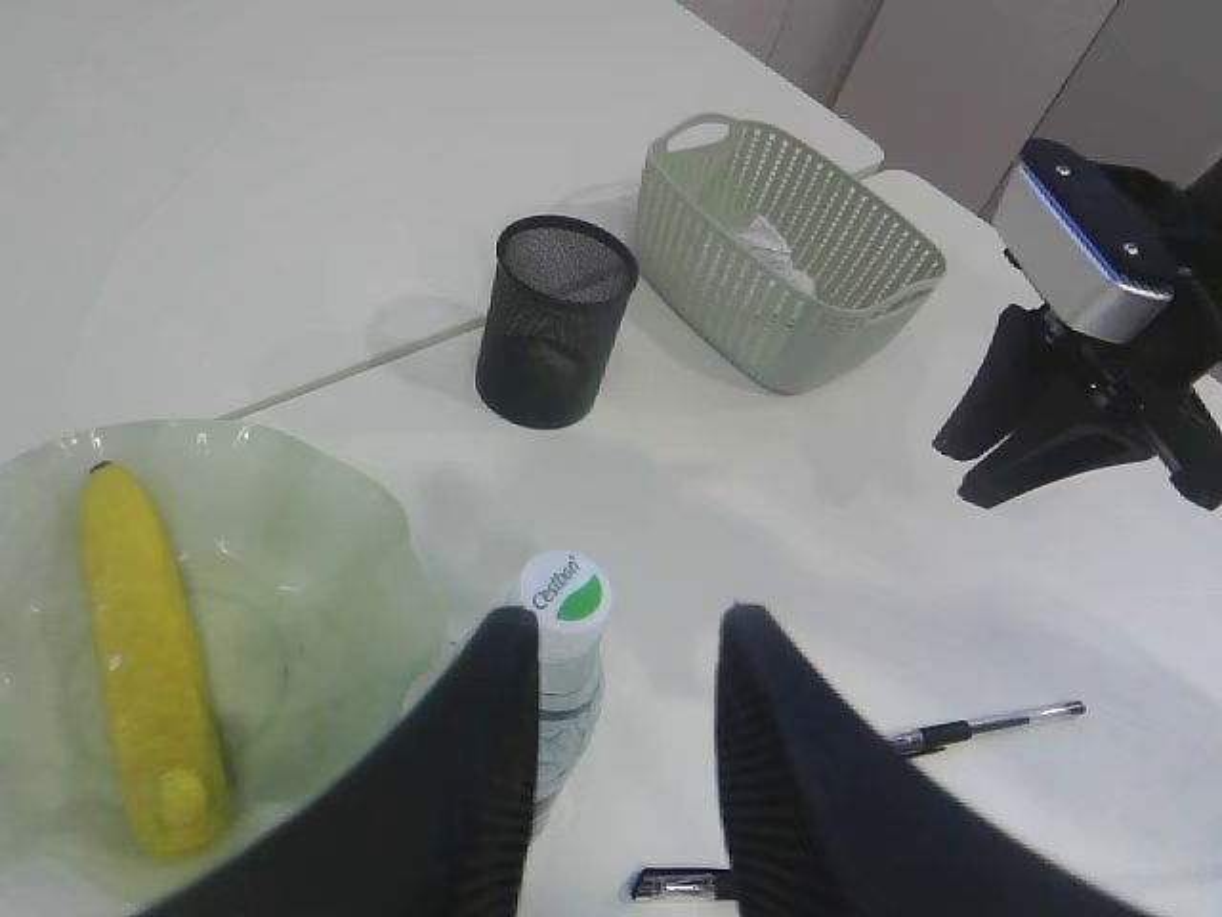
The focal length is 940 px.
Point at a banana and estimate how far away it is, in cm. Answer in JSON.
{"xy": [144, 660], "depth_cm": 38.2}
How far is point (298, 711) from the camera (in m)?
0.424
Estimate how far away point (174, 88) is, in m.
0.735
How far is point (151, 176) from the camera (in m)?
0.657
